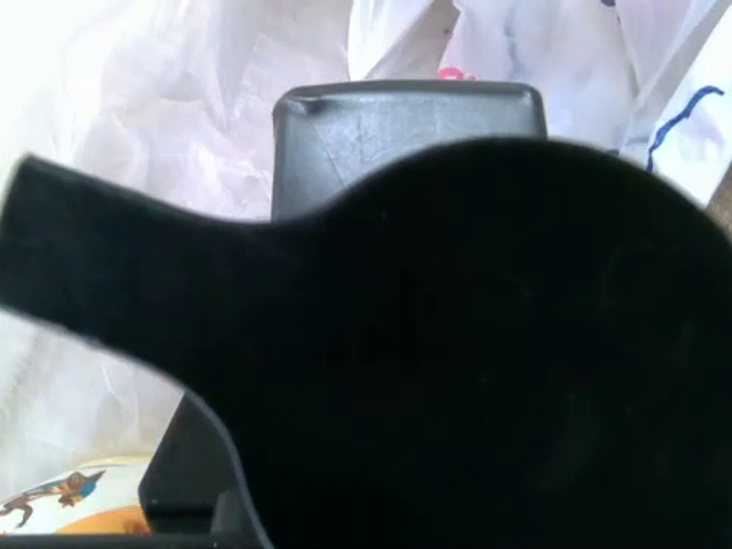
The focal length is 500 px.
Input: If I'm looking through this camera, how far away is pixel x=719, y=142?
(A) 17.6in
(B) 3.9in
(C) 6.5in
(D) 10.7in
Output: B
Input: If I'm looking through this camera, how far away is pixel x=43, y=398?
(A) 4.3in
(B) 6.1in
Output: B
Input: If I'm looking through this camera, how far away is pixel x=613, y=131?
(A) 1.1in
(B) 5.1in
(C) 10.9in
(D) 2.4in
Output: B
